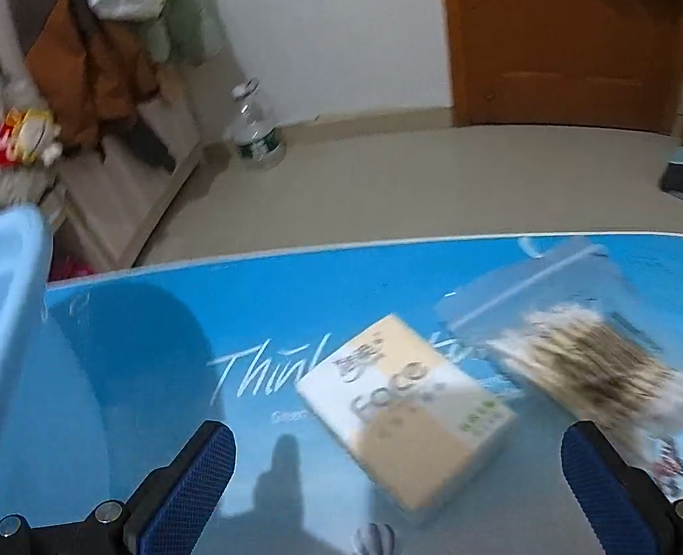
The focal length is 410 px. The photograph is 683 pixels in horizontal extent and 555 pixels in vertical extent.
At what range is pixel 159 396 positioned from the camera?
0.584 feet

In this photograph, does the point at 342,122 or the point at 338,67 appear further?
the point at 342,122

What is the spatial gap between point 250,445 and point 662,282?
206 mm

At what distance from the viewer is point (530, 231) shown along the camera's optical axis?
3.166 feet

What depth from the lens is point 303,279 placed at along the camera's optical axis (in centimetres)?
21.0

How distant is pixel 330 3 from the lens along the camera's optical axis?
1.127 meters

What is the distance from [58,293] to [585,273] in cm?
34.9

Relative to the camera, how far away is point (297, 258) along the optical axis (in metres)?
0.222

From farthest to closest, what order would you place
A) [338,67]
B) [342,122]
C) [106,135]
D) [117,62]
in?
[342,122], [338,67], [106,135], [117,62]

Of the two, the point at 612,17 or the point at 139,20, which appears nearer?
the point at 139,20

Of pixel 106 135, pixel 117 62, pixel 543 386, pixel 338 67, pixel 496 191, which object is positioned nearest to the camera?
pixel 543 386

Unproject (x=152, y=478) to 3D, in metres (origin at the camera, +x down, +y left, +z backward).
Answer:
(0.044, 0.045, -0.079)

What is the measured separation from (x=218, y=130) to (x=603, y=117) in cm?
149.2

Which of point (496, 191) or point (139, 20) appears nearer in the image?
point (139, 20)

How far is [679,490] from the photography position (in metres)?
0.093

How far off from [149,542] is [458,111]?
149.7cm

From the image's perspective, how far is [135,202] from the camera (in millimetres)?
1178

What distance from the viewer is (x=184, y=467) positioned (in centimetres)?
8.4

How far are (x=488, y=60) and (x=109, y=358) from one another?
1.390 meters

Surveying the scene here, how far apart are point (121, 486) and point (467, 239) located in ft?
0.679

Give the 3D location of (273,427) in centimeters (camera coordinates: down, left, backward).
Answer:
(5.9, 2.9, -15.5)

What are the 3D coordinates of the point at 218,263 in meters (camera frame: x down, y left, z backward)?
(-0.009, 0.074, -0.237)

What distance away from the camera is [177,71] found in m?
1.289
